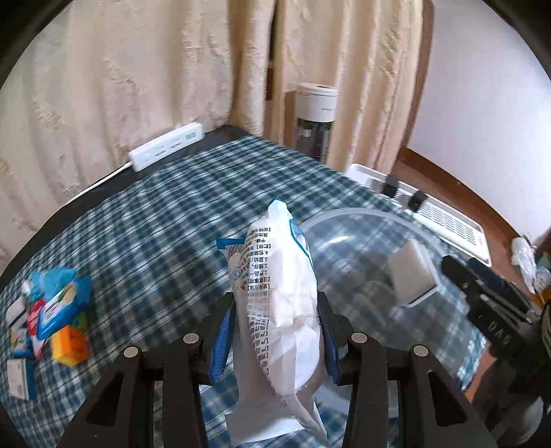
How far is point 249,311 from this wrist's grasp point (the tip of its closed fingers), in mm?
41

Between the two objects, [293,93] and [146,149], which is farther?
[293,93]

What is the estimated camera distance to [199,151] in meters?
0.410

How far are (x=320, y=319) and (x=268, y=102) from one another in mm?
589

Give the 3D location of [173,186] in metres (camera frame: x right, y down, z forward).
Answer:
(-0.178, -0.095, 0.324)

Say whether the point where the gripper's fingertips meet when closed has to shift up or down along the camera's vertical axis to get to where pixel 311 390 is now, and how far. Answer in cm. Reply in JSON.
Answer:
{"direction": "down", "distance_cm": 2.9}

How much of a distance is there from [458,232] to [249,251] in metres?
0.662

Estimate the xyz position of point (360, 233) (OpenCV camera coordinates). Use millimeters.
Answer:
(108, -11, 260)

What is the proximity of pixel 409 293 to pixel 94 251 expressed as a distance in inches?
16.29

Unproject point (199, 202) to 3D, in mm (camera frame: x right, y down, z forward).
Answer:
(-115, -59, 295)

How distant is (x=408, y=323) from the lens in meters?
0.182

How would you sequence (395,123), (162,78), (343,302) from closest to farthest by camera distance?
(343,302) → (162,78) → (395,123)

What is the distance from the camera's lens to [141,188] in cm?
32.5

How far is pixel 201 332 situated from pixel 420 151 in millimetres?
2714

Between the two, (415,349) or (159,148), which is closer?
(415,349)

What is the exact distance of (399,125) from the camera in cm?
93.9

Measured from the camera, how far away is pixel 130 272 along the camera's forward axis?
0.214 metres

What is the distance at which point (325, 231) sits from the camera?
0.247 meters

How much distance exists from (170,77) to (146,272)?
1.318 feet

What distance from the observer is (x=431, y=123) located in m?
1.584

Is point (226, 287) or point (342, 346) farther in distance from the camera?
point (226, 287)

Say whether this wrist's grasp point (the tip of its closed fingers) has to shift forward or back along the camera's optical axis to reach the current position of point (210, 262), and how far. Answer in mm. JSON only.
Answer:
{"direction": "forward", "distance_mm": 96}

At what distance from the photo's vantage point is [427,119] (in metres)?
1.586

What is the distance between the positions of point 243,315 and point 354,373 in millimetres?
60

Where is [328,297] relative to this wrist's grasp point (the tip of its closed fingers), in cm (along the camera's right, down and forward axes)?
(5.1, 2.1, 7.5)

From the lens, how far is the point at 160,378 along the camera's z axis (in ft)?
0.197

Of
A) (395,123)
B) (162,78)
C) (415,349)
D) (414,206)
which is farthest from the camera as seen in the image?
(395,123)
